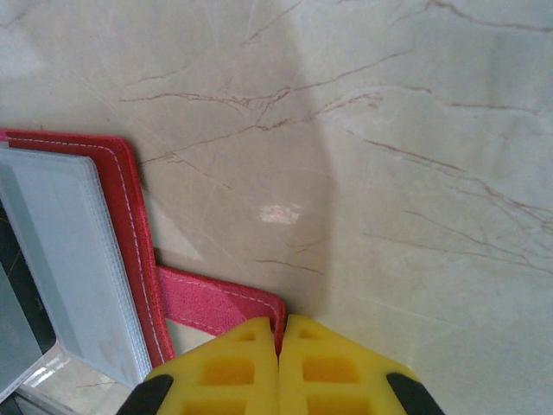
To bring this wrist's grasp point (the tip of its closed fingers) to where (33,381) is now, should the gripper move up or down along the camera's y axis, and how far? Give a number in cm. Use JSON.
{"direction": "down", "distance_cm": 7.8}

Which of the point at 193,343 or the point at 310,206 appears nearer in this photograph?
the point at 310,206

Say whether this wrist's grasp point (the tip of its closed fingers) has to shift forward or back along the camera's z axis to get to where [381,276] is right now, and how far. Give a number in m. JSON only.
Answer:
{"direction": "back", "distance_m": 0.018}

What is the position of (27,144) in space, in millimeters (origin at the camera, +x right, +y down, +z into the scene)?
(-81, -21, 111)

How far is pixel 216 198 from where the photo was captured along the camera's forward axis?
88 millimetres

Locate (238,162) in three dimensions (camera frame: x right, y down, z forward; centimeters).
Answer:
(-0.8, -1.1, 8.0)

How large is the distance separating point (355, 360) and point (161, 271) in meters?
0.07

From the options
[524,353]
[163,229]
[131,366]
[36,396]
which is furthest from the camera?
[36,396]

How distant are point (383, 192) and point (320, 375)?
0.132 feet

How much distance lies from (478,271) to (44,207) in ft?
0.41

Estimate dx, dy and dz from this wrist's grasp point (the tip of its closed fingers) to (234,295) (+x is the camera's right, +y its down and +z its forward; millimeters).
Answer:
(-12, -11, 4)

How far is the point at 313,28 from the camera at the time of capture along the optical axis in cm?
6.2

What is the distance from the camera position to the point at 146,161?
9.4 centimetres

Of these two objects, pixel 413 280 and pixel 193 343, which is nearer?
pixel 413 280

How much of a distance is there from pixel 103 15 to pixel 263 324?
8.5 centimetres

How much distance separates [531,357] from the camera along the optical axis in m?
0.07

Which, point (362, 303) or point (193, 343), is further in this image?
point (193, 343)

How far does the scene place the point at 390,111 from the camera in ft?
0.20

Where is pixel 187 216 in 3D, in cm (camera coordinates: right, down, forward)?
(-2.4, 0.2, 9.5)

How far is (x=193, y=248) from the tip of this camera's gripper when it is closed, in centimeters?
3.4

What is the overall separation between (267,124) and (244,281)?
45 mm

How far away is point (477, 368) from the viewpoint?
0.07 m

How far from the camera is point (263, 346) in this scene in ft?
0.24

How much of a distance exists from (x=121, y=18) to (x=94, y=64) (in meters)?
0.02

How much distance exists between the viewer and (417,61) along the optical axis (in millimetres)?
56

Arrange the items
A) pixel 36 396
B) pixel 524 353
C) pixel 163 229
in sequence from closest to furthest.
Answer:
pixel 524 353, pixel 163 229, pixel 36 396

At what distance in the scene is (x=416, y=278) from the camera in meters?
0.07
